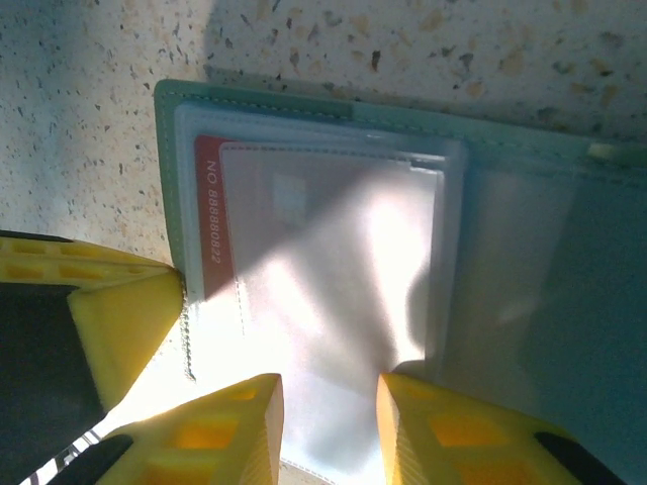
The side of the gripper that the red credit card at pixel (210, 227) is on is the left.
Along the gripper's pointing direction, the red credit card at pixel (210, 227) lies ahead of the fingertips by 3 centimetres.
